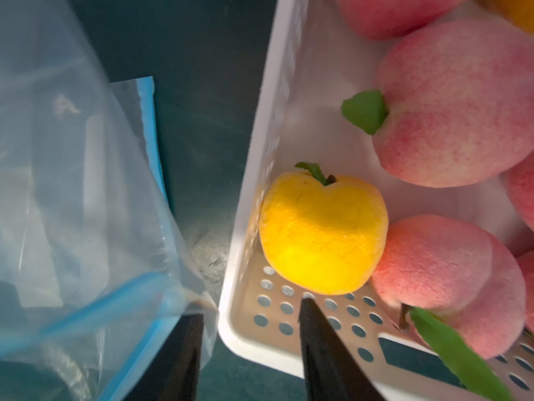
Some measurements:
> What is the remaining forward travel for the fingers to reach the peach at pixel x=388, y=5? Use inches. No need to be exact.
Close to 3 inches.
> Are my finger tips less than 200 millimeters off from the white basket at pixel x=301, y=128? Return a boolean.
true
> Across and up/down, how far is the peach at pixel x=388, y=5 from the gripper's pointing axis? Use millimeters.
It's 68 millimeters right and 106 millimeters up.
